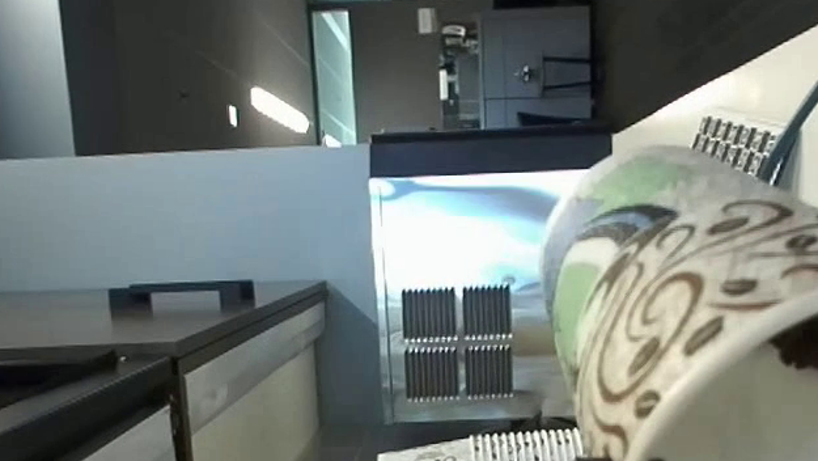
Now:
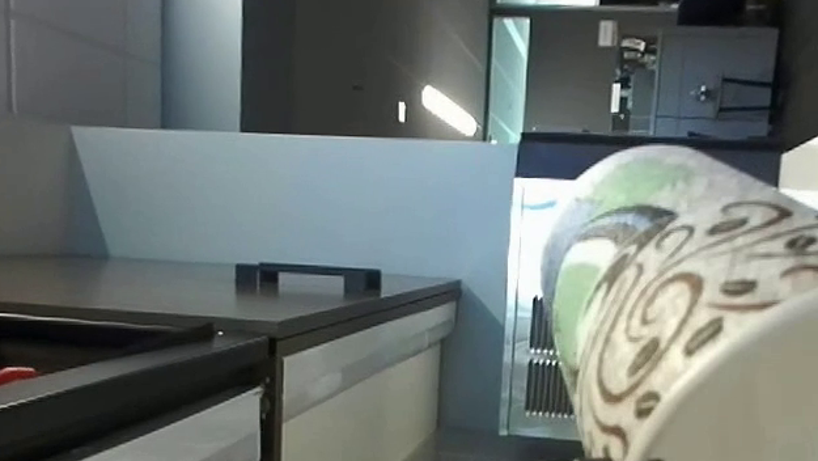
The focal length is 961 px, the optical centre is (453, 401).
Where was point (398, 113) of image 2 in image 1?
[229, 117]
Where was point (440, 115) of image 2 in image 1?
[271, 116]
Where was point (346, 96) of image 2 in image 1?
[175, 105]
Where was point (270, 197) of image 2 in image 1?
[123, 217]
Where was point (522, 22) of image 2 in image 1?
[341, 16]
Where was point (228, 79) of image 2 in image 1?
[55, 100]
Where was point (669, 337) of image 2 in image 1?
moved
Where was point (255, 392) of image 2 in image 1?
[164, 411]
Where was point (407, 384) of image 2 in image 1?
[289, 385]
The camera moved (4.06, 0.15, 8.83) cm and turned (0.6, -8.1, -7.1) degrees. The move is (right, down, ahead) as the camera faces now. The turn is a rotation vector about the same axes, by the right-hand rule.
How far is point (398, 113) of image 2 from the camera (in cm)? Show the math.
Match in image 1: (229, 117)
Lens distortion: small
Corrected for the turn = (229, 117) rotated by (-0.6, 8.1, 7.1) degrees = (404, 117)
Parallax in x = 404 - 398 = 6 px, too small to triangulate
Depth by eye ~ 536.3 cm
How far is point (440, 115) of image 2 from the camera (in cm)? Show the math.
Match in image 1: (271, 116)
Lens distortion: small
Corrected for the turn = (271, 116) rotated by (-0.6, 8.1, 7.1) degrees = (444, 119)
Parallax in x = 444 - 440 = 4 px, too small to triangulate
Depth by eye ~ 622.6 cm
